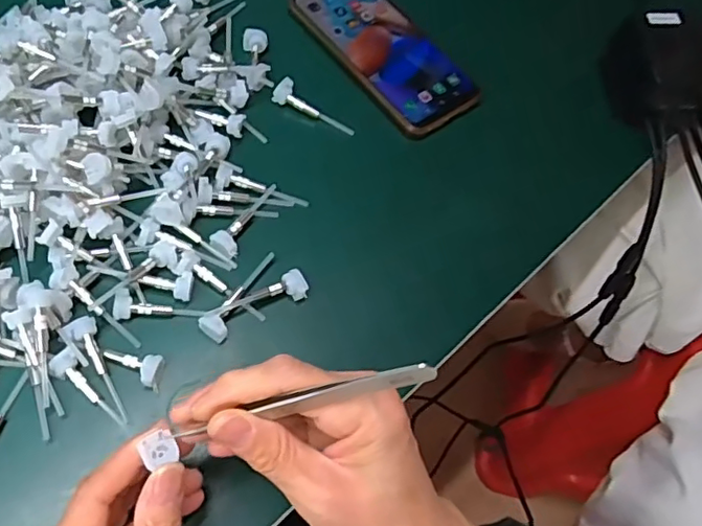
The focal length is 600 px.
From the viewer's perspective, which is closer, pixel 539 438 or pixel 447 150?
pixel 447 150

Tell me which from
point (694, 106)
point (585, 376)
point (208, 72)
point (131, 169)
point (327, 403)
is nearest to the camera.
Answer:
point (327, 403)

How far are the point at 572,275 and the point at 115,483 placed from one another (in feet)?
1.745

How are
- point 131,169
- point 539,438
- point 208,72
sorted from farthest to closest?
point 539,438
point 208,72
point 131,169

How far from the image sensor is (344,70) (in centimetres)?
46.4

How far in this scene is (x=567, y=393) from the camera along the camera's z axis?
0.942 metres

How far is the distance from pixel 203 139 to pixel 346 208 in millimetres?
112

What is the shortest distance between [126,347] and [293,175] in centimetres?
16.7

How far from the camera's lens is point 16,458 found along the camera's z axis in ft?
1.025

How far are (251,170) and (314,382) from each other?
0.716 feet

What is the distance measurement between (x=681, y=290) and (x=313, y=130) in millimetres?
450

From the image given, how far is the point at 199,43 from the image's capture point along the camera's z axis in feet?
1.430

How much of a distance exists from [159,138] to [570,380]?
2.470ft

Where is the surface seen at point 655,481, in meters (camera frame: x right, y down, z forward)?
(0.285, 0.208, 0.606)

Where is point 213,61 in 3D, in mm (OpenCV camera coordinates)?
(-104, -152, 439)

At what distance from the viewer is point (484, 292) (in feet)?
1.375

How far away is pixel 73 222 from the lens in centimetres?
35.2

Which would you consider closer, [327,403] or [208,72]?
[327,403]

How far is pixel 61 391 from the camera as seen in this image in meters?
0.324

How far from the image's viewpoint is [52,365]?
32.4 cm

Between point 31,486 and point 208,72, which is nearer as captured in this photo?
point 31,486

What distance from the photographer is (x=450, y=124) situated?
46.1cm

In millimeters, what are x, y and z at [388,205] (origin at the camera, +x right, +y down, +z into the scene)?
(25, -41, 430)
